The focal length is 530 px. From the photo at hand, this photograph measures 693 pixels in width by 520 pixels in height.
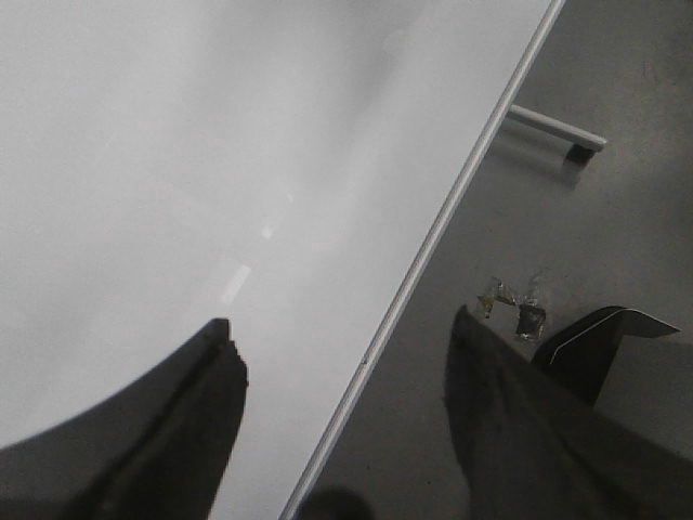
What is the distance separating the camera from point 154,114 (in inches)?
11.29

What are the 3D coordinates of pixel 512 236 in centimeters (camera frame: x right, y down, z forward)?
(35.7, 0.2, 115.1)

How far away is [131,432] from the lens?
75mm

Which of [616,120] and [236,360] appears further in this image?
[616,120]

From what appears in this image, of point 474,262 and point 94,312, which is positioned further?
point 474,262

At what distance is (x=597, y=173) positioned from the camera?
1171 mm

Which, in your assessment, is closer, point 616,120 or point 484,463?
point 484,463

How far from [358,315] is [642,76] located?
112.1 cm

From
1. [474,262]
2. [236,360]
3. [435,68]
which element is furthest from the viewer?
[474,262]

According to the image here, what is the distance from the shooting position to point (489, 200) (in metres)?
1.18

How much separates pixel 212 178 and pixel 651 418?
66.9 centimetres

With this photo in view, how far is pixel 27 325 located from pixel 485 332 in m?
0.24

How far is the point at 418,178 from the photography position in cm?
44.0

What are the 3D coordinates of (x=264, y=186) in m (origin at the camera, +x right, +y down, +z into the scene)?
(-0.053, -0.032, 0.342)

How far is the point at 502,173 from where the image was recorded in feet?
3.92

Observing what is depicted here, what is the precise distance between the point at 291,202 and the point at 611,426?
29.5 centimetres

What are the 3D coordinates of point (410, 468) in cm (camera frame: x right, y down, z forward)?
(12.3, 45.1, 103.6)

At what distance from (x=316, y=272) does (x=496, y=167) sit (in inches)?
35.88

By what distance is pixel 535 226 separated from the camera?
45.33 inches

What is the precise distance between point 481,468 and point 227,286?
10.15 inches

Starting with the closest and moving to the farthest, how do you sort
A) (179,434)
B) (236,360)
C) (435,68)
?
(179,434) < (236,360) < (435,68)

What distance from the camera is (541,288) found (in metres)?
1.11

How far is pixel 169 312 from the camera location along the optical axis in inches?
12.34
